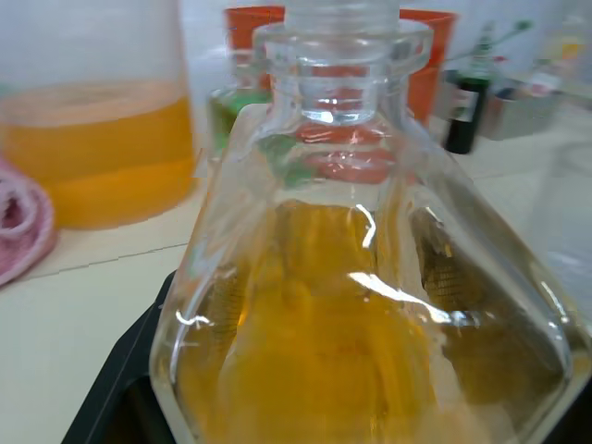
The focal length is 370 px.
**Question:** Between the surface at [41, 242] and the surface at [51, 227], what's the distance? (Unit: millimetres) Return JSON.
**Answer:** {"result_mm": 15}

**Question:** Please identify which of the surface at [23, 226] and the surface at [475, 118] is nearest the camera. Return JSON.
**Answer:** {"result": "surface at [23, 226]"}

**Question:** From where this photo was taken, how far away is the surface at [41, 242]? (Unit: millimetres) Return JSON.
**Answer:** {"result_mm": 267}

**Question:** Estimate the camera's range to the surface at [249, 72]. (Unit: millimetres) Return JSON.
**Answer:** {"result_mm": 265}

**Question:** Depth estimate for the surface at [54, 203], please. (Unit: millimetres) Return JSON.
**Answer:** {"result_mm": 289}

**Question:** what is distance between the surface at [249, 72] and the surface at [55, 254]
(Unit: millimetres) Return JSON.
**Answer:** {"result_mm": 203}

